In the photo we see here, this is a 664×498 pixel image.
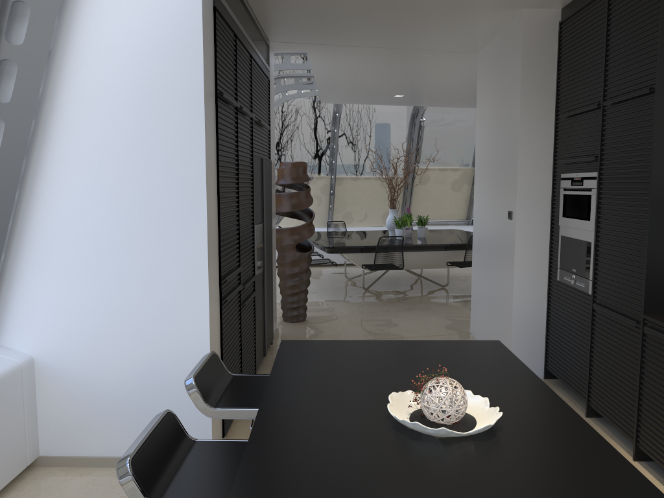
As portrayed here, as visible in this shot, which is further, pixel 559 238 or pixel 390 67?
pixel 390 67

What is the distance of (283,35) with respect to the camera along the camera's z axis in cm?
515

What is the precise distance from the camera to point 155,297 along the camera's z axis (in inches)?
122

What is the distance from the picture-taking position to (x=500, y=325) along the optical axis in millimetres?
4971

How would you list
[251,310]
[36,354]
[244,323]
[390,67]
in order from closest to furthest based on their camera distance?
[36,354] < [244,323] < [251,310] < [390,67]

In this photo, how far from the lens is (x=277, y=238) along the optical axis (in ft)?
21.3

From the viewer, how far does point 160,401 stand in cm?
317

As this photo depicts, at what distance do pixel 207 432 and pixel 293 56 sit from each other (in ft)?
18.5

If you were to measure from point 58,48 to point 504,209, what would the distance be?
11.5ft

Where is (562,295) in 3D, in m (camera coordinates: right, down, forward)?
(1.74, 0.35, 4.34)

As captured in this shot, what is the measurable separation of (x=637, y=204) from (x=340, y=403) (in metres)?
2.33

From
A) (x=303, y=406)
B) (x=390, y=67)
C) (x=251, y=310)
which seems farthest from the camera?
(x=390, y=67)

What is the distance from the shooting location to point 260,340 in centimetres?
490

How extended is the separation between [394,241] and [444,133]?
3.97 metres

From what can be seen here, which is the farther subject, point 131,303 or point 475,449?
point 131,303

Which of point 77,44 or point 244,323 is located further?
point 244,323

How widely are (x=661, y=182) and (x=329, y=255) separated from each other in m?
8.17

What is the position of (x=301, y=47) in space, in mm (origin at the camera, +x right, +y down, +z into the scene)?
(-299, -1963, 5588)

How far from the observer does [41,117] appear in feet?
9.90

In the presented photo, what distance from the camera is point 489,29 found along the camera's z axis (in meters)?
4.95

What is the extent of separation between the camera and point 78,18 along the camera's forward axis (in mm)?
2958

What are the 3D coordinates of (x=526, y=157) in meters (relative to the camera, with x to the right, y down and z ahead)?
(1.52, -0.71, 4.49)

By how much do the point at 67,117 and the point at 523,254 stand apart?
3389 mm
